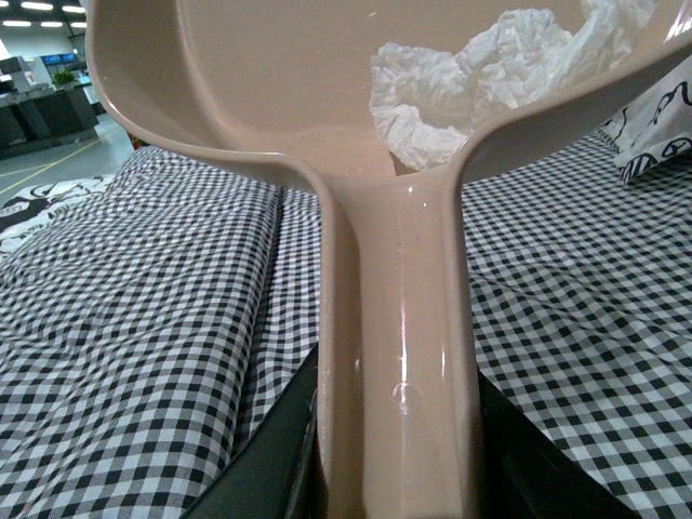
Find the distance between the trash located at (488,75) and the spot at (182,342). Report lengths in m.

0.421 metres

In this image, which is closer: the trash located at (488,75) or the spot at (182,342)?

The trash located at (488,75)

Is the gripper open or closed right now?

It looks closed around the handle of the beige object.

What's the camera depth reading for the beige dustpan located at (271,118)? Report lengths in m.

0.185 metres

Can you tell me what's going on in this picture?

A glossy beige scoop-like object with crumpled white paper or tissue in it is held up close to the camera above a checkered cloth, with part of an indoor workspace in the background.

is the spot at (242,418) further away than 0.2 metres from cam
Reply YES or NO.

YES

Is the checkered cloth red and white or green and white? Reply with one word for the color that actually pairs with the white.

Black

